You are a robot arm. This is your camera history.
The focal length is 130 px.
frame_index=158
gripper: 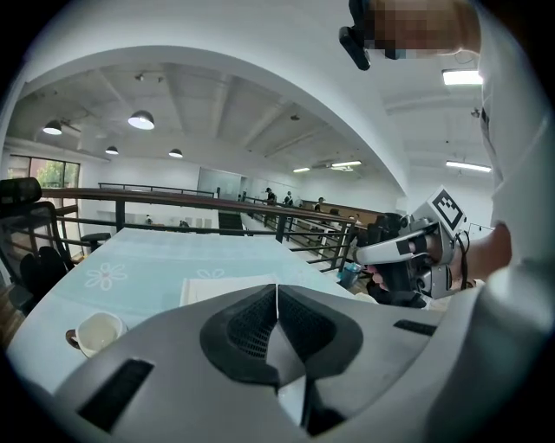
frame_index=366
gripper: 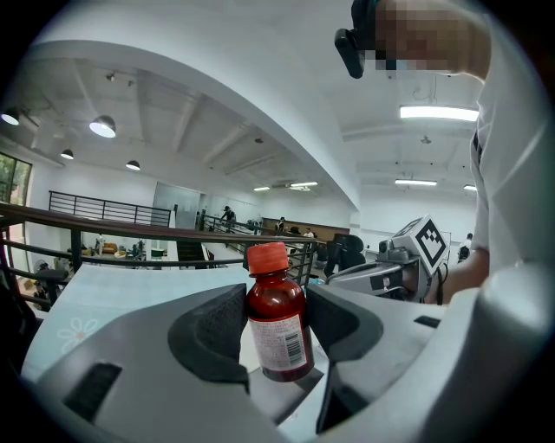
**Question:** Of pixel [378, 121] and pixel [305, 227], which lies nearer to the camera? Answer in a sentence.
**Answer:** Of pixel [378, 121] and pixel [305, 227], nearest the camera position is pixel [378, 121].

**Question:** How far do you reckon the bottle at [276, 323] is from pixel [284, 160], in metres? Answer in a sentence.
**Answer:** The estimated distance from pixel [284, 160] to the bottle at [276, 323] is 4.90 meters.

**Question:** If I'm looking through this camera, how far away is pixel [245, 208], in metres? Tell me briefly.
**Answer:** The camera sees pixel [245, 208] at a depth of 6.35 meters.

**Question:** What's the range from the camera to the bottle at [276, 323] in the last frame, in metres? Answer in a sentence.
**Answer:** The depth at the bottle at [276, 323] in the last frame is 0.08 meters.

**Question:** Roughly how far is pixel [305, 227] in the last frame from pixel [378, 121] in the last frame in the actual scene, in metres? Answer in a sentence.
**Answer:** The actual distance between pixel [305, 227] in the last frame and pixel [378, 121] in the last frame is close to 4.58 meters.

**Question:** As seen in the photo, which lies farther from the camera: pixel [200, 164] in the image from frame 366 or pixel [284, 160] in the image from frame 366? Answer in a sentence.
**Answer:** Seen from the camera, of pixel [200, 164] in the image from frame 366 and pixel [284, 160] in the image from frame 366 the further one is pixel [200, 164] in the image from frame 366.

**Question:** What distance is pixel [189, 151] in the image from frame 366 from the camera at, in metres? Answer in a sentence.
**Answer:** Pixel [189, 151] in the image from frame 366 has a depth from the camera of 4.55 meters.

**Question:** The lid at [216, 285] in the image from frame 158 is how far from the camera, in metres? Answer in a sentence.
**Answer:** Along the camera's viewing axis, the lid at [216, 285] in the image from frame 158 is 0.28 meters out.

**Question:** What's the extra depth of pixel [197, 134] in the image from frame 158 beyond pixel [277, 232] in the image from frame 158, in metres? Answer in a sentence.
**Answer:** Along the optical axis, pixel [197, 134] in the image from frame 158 is offset behind pixel [277, 232] in the image from frame 158 by 3.26 meters.

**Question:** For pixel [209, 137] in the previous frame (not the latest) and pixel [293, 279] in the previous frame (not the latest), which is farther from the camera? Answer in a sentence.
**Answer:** Depth comparison of pixel [209, 137] in the previous frame (not the latest) and pixel [293, 279] in the previous frame (not the latest): the farther is pixel [209, 137] in the previous frame (not the latest).

